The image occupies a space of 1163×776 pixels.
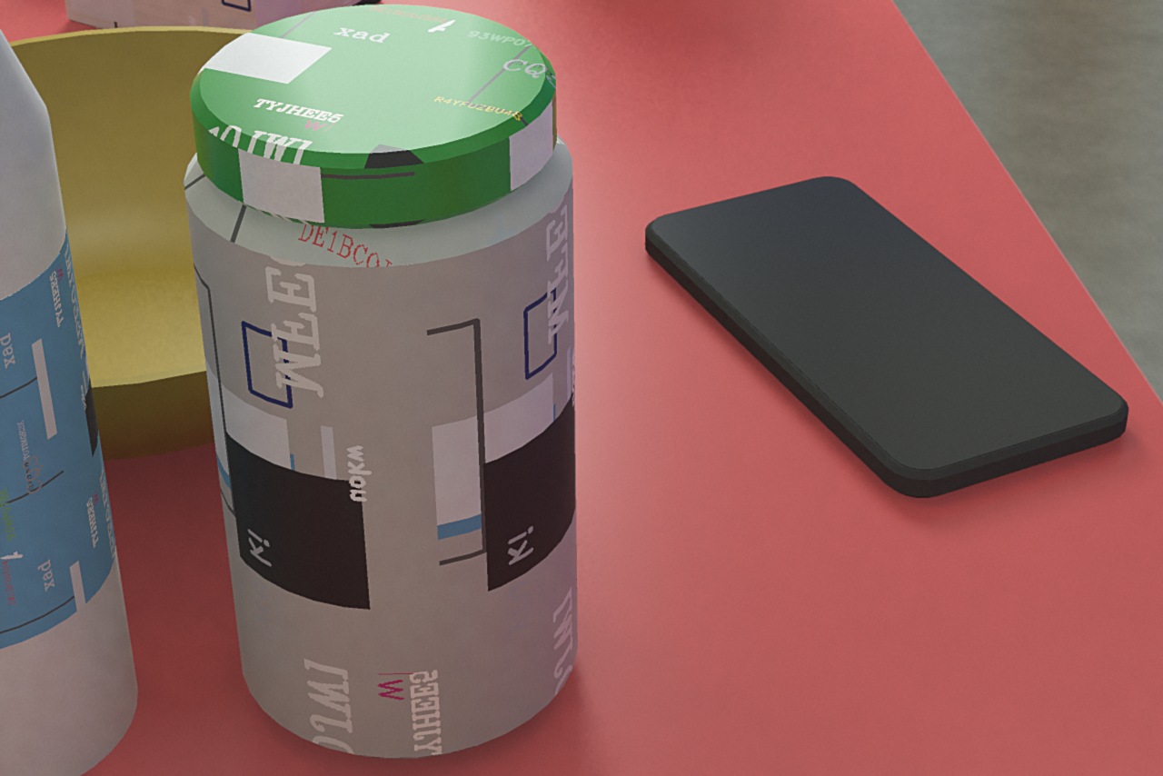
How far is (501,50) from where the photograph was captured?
0.42 m

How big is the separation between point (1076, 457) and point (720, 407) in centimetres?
9.1

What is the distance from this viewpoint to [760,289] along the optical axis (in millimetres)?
605

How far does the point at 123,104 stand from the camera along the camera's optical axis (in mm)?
646

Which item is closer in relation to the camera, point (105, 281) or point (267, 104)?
point (267, 104)

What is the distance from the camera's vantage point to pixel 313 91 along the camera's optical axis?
1.321 feet

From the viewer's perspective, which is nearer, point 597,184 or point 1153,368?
point 597,184

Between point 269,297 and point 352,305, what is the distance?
0.053 feet

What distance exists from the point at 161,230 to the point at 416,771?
0.23m

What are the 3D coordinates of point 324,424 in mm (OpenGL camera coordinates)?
(-48, -7, -409)

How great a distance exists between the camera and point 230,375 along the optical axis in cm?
41.7

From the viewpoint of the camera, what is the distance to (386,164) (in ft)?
1.25

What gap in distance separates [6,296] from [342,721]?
11.4cm

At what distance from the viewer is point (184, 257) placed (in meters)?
0.63

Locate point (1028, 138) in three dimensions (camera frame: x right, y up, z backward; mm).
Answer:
(507, 283, -2500)

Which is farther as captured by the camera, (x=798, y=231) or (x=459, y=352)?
(x=798, y=231)

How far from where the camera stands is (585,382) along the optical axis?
58.2cm

